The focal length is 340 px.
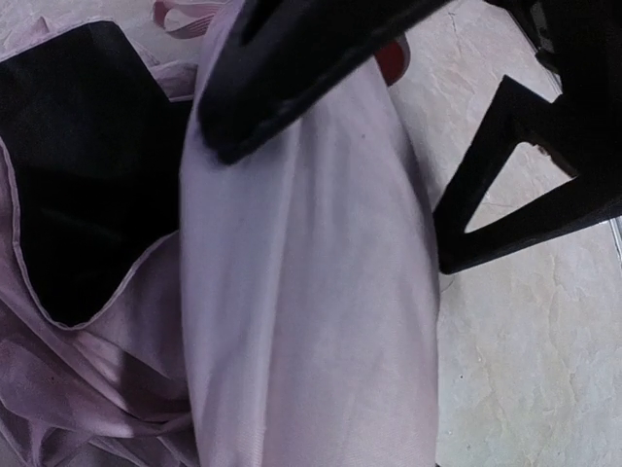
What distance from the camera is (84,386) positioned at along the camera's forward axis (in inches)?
3.29

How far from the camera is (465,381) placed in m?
0.124

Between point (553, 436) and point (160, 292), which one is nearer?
point (160, 292)

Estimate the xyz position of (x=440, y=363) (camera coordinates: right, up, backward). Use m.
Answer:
(0.052, -0.052, -0.125)

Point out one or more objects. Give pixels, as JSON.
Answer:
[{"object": "umbrella", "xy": [311, 322]}]

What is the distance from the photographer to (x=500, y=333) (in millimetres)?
135

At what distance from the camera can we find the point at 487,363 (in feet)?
0.423

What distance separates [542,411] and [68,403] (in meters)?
0.198

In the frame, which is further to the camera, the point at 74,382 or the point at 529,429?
the point at 529,429

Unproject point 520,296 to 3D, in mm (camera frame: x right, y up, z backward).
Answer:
(102, -30, -145)

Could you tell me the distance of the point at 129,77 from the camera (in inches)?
4.60

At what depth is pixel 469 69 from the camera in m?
0.204

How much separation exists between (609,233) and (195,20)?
0.998ft

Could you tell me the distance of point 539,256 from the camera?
0.158 metres

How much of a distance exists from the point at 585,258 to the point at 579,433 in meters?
0.106

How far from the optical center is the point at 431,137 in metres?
0.167

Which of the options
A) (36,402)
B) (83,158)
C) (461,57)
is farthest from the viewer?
(461,57)
